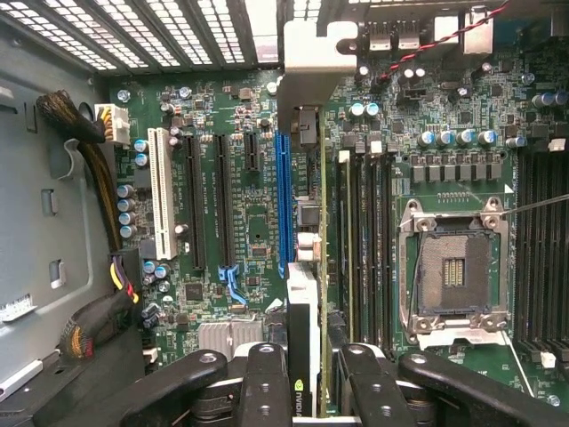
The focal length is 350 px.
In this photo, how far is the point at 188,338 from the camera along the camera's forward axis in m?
0.250

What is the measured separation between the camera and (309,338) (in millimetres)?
124

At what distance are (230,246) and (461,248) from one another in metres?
0.159

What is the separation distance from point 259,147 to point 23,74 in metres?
0.131

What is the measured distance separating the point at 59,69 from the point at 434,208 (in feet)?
0.809

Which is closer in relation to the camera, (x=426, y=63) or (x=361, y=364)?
(x=361, y=364)

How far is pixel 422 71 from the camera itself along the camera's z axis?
0.723ft

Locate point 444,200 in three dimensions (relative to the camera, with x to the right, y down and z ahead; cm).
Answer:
(11.1, -1.2, 23.9)

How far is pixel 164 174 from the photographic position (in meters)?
0.228

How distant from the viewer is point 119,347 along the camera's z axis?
0.202m

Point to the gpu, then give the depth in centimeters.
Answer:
[301, 307], 12.6 centimeters

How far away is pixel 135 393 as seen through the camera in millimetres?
82

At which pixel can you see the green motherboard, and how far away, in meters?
(222, 115), 0.236 meters

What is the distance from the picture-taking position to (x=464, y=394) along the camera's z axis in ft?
0.279

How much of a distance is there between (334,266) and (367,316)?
4.3 centimetres

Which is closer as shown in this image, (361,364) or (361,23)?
(361,364)

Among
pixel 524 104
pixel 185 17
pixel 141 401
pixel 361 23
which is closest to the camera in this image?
pixel 141 401

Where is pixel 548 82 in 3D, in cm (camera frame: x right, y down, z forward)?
(17.7, -9.1, 23.2)

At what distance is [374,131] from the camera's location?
236 mm
